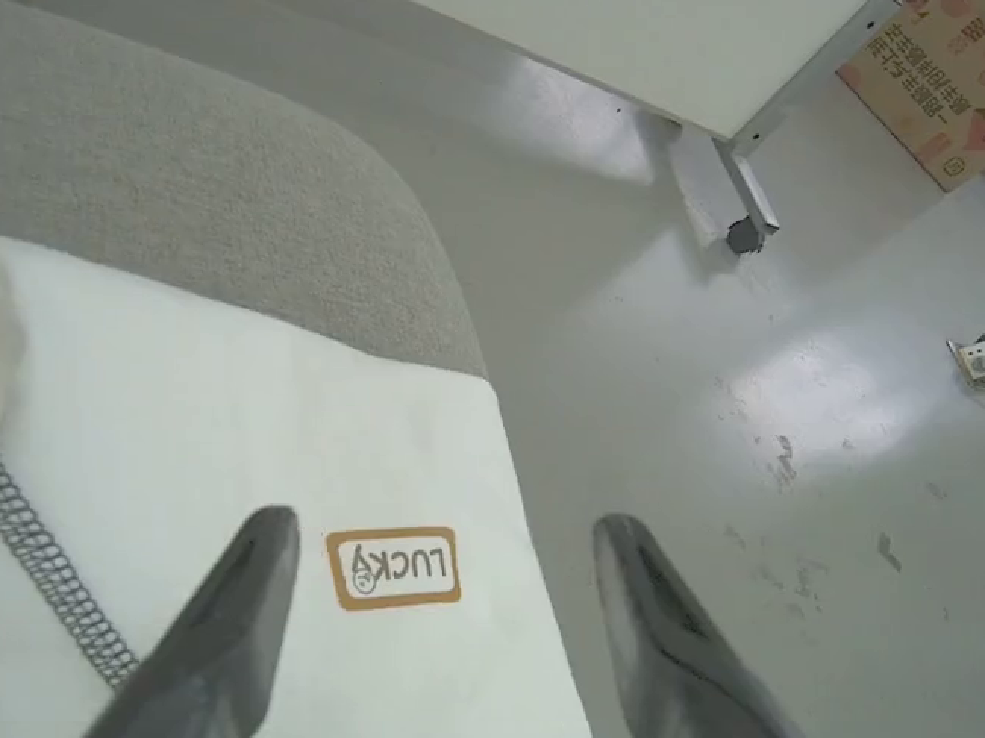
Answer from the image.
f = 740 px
Prompt: How about the brown-bordered LUCKY label, does it exceed 0.05 m across? Yes or no?
Response: no

Prompt: How far into the scene is the brown-bordered LUCKY label, counting from the camera? (in m)
Response: 0.196 m

